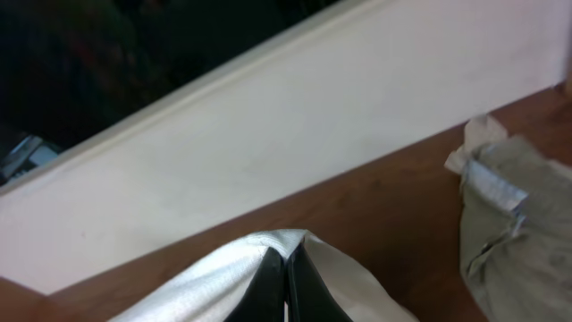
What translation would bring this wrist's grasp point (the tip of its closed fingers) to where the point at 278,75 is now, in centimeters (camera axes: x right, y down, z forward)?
(-1.0, -20.3, 48.7)

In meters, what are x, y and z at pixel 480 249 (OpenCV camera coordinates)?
(0.328, 0.149, 0.478)

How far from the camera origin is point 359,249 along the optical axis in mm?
601

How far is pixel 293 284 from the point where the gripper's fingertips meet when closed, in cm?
2.8

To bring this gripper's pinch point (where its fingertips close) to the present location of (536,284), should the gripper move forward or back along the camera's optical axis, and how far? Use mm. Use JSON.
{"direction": "forward", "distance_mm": 326}

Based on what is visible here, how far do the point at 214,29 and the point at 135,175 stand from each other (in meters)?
0.39

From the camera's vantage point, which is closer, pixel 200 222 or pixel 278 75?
pixel 278 75

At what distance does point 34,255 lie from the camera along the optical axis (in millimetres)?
850

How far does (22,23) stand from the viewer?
56.2cm

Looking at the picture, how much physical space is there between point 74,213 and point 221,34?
1.985 ft

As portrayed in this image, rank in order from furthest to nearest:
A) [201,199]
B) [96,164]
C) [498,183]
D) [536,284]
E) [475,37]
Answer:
[201,199] > [96,164] > [475,37] > [498,183] > [536,284]

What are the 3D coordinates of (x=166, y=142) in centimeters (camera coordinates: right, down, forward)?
(-26.3, -3.8, 65.2)

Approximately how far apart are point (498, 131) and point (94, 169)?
0.91m

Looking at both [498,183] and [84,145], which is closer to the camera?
[498,183]

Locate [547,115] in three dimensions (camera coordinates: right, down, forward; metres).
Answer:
(0.566, -0.094, 0.615)

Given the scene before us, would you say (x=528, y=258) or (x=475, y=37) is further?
(x=475, y=37)

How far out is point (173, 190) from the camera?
2.432 feet

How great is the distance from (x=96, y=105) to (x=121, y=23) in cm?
20.0

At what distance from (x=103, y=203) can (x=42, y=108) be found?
0.855ft

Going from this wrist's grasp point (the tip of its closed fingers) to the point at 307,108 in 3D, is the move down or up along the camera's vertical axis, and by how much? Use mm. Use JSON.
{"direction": "up", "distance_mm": 146}

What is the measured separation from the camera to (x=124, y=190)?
0.73m

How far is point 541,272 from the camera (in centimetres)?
42.9

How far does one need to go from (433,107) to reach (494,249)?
330 mm

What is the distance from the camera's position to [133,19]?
0.56m

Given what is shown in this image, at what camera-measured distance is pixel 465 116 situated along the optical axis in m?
0.69

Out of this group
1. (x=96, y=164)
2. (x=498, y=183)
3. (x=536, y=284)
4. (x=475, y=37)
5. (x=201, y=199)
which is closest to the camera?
(x=536, y=284)

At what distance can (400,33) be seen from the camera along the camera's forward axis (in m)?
0.55
